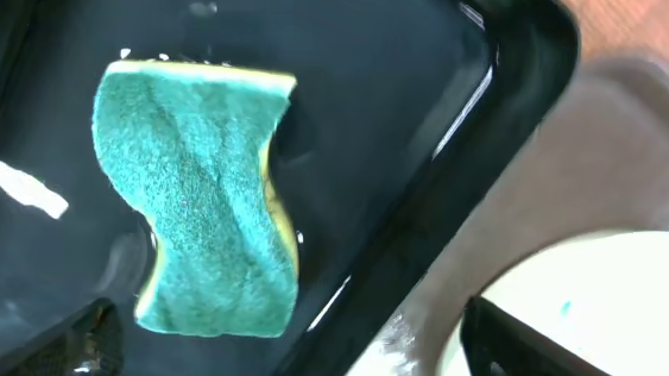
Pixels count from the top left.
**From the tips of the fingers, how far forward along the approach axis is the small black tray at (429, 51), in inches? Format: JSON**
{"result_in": 4.1}

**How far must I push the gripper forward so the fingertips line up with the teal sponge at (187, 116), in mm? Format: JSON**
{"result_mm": 62}

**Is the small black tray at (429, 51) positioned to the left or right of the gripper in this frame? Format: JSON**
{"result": "right"}

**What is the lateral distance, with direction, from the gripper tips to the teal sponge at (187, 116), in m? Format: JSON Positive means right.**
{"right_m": -0.036}

